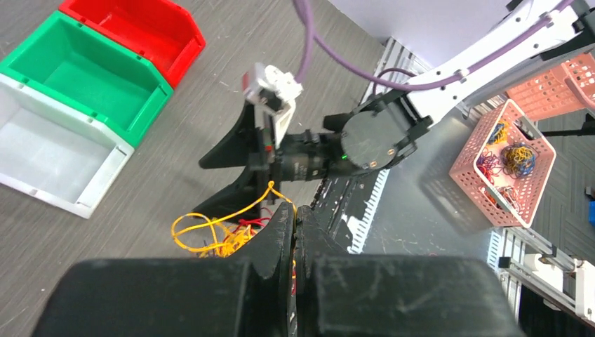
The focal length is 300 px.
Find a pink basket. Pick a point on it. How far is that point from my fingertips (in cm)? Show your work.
Where the fingertips would meet: pixel (292, 206), depth ≈ 14.9 cm
Pink basket: pixel (504, 217), depth ≈ 73.3 cm
Forward = object depth − fingertip depth = 73.3 − 14.9 = 58.4 cm
Right of the fingertips ≈ 50.9 cm
Down from the fingertips ≈ 9.7 cm
Straight-line distance = √(forward² + right² + down²) = √(58.4² + 50.9² + 9.7²) = 78.1 cm
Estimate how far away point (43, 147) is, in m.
0.446
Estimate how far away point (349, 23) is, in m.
0.780
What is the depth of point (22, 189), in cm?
36.4
